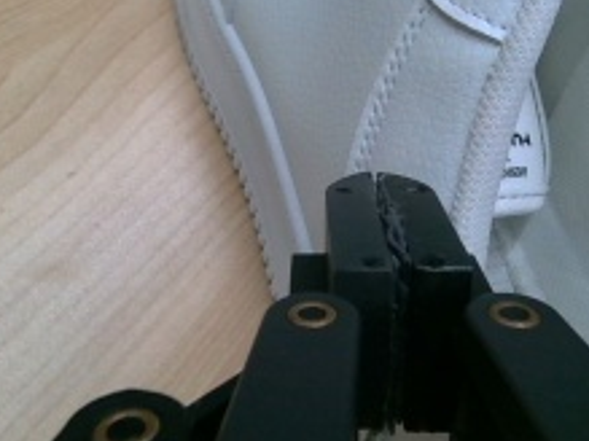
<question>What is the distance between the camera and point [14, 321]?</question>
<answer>0.145 m</answer>
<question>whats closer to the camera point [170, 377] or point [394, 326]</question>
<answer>point [394, 326]</answer>
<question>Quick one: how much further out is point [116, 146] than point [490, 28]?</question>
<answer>0.049 m</answer>
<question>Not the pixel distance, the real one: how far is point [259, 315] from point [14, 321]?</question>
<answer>0.061 m</answer>
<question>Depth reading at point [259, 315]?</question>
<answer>0.163 m</answer>
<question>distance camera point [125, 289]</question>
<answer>0.155 m</answer>
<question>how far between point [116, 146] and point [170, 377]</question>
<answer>0.068 m</answer>
